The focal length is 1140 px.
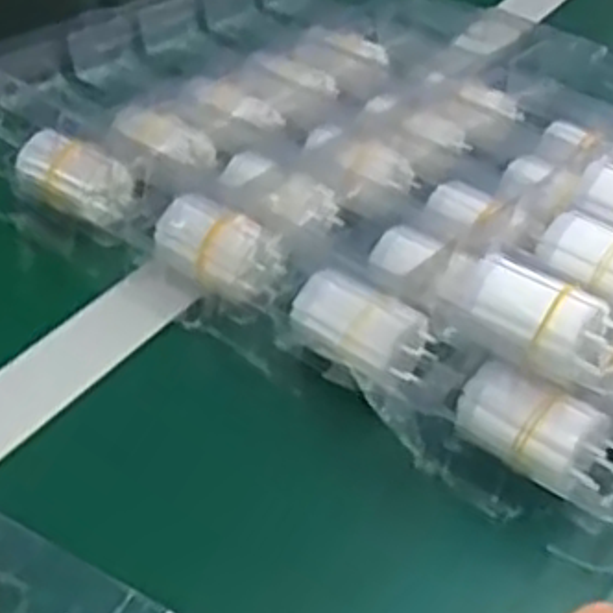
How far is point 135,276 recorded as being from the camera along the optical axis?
55.1 cm

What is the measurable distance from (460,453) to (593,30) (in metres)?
0.55

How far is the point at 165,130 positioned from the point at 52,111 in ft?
0.19

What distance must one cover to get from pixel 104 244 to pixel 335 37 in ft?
0.71

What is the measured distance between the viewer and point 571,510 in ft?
1.44

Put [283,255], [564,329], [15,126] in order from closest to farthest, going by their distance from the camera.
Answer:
[564,329]
[283,255]
[15,126]

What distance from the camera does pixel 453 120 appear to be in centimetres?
63.1

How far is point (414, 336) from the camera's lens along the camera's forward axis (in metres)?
0.48

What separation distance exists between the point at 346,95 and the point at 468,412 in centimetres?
27.8

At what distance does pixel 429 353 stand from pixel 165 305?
137mm

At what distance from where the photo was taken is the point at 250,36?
689mm

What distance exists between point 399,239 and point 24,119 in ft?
0.67

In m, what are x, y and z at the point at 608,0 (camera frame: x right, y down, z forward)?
(0.244, -0.247, 0.896)

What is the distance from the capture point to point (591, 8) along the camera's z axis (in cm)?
89.3

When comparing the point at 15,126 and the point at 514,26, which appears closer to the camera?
the point at 15,126

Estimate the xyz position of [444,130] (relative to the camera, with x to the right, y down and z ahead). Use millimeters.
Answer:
(78, -99, 633)

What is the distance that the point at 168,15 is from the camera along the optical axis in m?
0.69

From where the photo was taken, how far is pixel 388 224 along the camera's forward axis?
546mm

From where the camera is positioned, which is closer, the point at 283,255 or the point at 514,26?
the point at 283,255

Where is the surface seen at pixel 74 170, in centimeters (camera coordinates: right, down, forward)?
(-11.4, -6.8, 58.0)

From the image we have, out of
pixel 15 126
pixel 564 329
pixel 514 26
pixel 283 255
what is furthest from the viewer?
pixel 514 26

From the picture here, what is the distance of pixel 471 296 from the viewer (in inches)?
17.89
